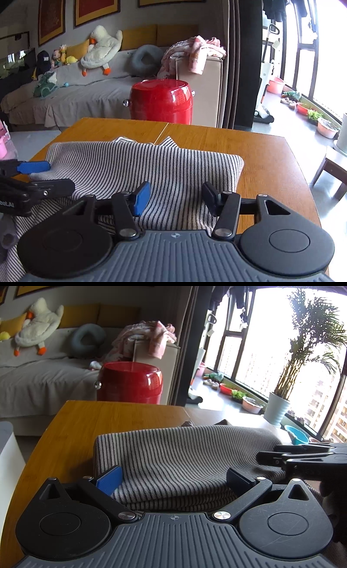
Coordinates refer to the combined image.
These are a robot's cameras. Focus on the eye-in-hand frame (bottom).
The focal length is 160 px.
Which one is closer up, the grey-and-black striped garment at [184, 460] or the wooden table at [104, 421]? grey-and-black striped garment
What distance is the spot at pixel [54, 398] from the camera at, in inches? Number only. 27.0
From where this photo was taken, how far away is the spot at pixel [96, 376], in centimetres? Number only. 74.5
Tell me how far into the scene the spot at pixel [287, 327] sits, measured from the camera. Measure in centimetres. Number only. 161.4
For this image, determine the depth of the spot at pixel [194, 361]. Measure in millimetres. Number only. 1420
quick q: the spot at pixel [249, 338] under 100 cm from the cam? No
